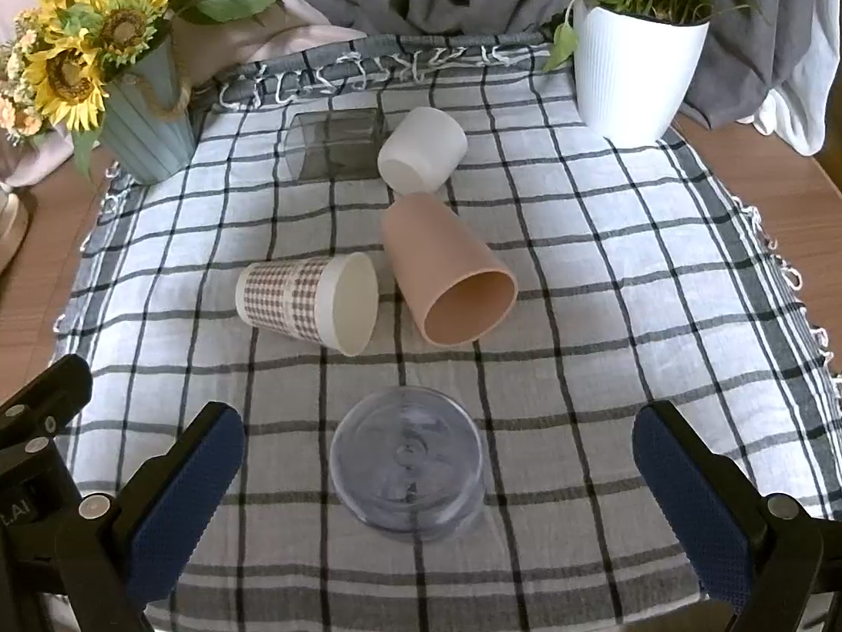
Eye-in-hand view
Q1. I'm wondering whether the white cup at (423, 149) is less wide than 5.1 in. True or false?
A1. true

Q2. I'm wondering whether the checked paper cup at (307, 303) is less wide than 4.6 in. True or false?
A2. true

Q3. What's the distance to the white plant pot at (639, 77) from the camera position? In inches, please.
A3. 15.8 in

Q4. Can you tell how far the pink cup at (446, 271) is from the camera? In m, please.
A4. 0.304 m

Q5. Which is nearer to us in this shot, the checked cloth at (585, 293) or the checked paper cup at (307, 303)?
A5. the checked paper cup

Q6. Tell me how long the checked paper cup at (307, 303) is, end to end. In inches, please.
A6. 4.3 in

